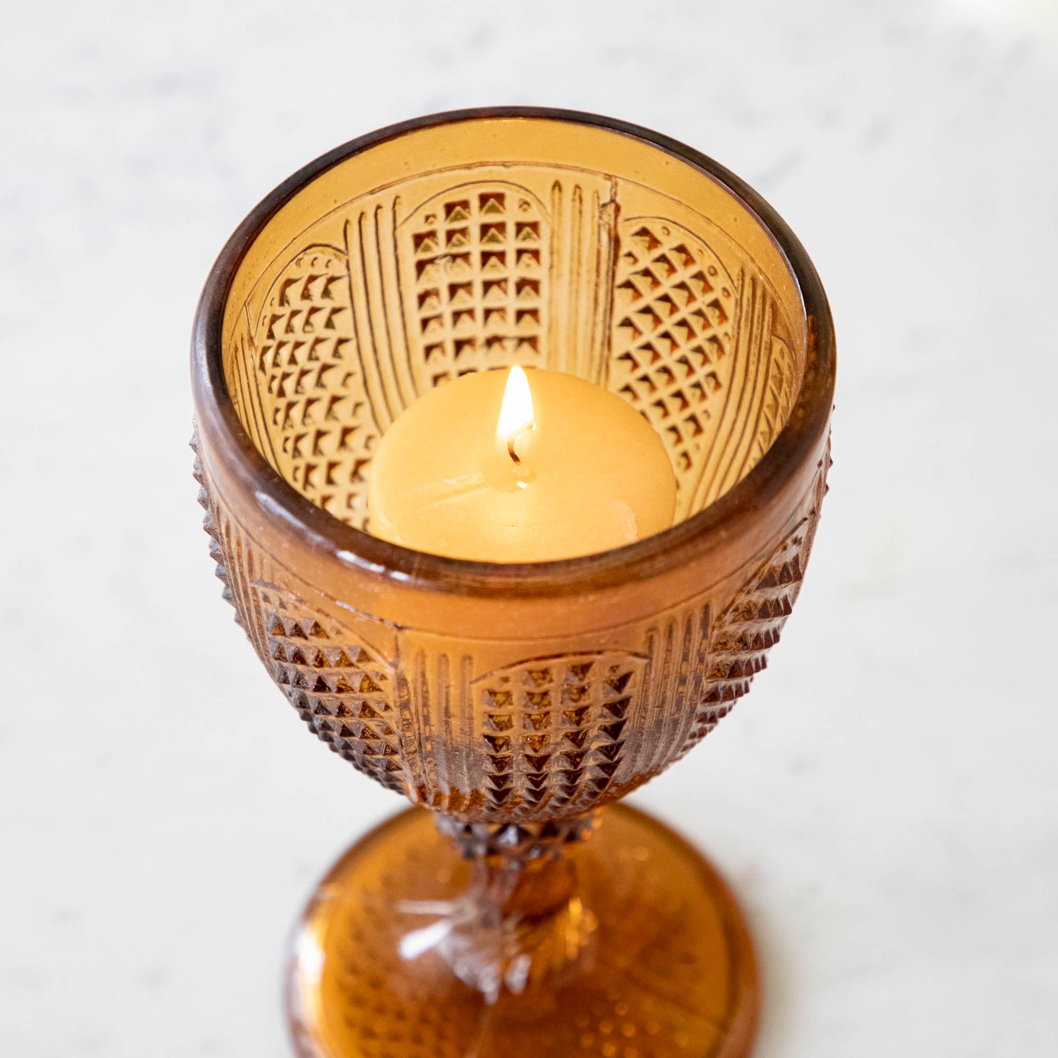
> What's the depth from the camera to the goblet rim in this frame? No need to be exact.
11 in.
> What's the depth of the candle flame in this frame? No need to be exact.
13 in.
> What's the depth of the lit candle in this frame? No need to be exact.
13 in.
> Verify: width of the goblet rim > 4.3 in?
No.
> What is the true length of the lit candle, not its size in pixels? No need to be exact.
2 in.
